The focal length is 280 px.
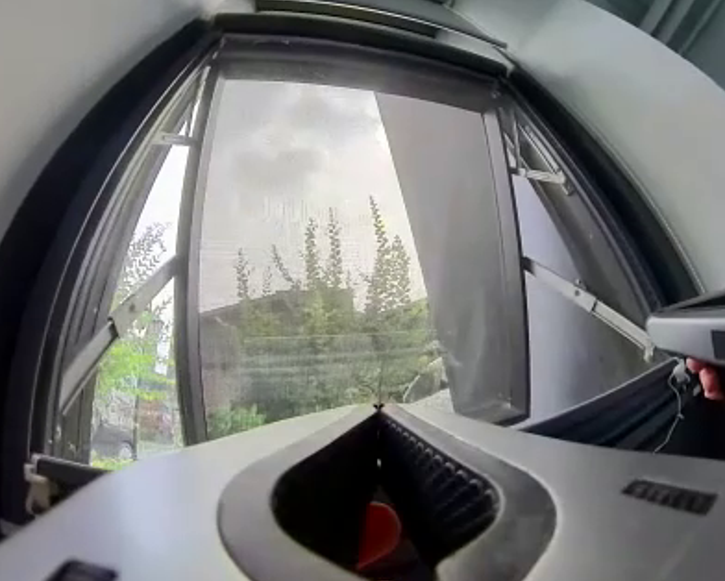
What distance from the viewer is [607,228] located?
34.0 cm

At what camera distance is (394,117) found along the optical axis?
566 mm

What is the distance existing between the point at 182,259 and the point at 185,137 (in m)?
0.211

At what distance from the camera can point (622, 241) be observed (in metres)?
0.319

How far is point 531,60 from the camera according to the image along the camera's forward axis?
494 millimetres

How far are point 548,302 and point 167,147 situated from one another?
0.746 meters

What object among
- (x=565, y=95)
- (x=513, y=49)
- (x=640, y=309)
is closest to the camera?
(x=640, y=309)

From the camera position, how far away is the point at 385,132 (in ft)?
1.837

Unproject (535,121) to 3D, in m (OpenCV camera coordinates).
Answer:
(0.359, -0.352, 0.456)

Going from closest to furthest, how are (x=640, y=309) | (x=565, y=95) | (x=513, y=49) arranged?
1. (x=640, y=309)
2. (x=565, y=95)
3. (x=513, y=49)

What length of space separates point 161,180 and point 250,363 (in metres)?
0.336

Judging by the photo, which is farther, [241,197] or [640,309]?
[241,197]

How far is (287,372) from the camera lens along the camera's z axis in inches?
19.72

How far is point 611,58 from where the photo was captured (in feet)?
0.987

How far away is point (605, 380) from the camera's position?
1.407ft

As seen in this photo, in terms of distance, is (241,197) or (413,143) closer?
(241,197)

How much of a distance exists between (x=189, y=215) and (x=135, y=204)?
13.7cm

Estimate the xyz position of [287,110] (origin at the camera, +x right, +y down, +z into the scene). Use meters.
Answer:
(-0.164, -0.376, 0.513)

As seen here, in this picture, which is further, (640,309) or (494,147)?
(494,147)

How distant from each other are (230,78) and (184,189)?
28.3 cm

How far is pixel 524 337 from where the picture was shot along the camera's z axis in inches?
21.38

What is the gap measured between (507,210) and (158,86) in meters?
0.683

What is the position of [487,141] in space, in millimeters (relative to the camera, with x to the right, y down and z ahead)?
(318, -382, 614)
